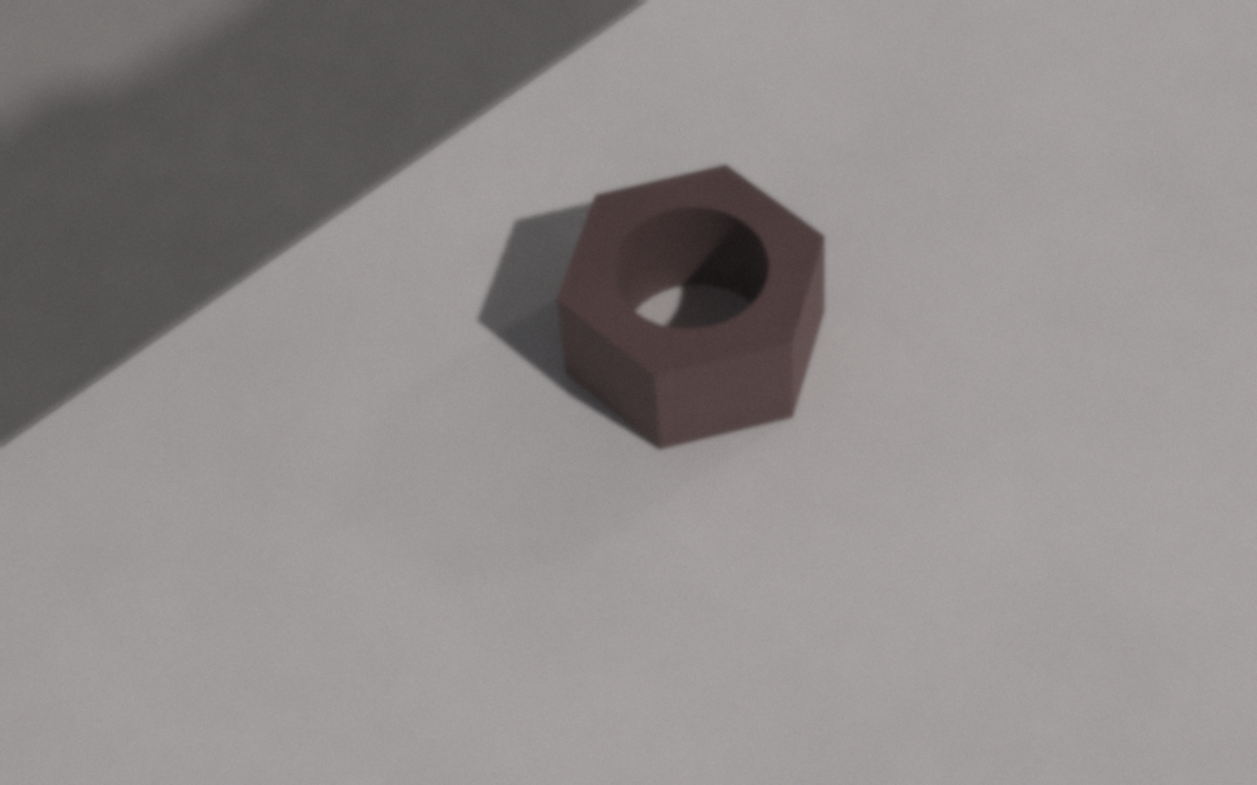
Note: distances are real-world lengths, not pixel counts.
(1) Can you measure point (757,393) to point (760,370)?
Solution: Somewhere around 0.6 centimeters.
(2) Can you measure the nut seen at (684,250) to point (288,551)?
Solution: My estimate is 8.2 centimeters.
(3) For this image, determine the depth of the nut seen at (684,250).
Solution: Its depth is about 48.0 centimeters.
